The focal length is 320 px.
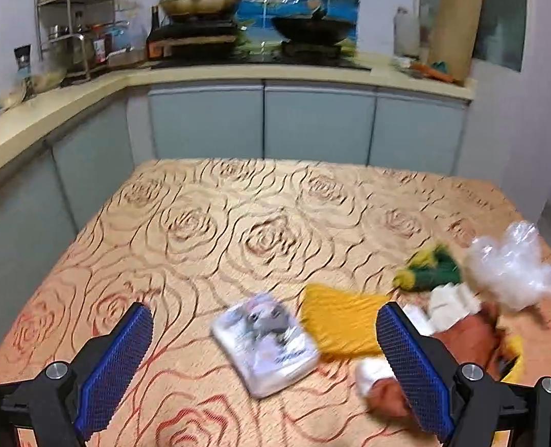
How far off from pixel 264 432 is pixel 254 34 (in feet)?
4.923

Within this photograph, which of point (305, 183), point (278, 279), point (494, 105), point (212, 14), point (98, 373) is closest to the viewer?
point (98, 373)

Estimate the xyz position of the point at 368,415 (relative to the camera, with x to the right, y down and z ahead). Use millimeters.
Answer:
(67, 135, 185)

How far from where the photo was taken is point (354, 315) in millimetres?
242

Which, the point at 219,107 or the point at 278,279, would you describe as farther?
the point at 219,107

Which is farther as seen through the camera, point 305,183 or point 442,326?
point 305,183

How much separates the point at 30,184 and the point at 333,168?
0.547m

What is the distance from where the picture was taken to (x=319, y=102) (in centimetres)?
94.1

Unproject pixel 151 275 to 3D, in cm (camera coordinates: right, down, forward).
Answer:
(-12.4, 5.2, 29.5)

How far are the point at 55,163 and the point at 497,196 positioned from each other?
0.861 metres

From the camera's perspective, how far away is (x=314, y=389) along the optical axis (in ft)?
0.672

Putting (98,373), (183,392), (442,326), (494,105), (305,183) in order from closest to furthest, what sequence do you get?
1. (98,373)
2. (183,392)
3. (442,326)
4. (305,183)
5. (494,105)

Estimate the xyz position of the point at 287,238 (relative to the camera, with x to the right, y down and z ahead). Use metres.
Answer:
(0.014, 0.016, 0.352)

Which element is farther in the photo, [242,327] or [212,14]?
[212,14]

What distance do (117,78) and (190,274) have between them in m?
0.789

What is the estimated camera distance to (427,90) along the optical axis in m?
0.922

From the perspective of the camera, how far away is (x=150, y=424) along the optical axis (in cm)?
17.2

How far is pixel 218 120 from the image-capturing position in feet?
3.119

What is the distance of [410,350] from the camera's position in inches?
3.34

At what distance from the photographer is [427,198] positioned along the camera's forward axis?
17.41 inches

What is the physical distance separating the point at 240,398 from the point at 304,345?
6.0 cm

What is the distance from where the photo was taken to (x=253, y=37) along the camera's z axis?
1282mm

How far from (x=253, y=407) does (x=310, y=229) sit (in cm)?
22.0
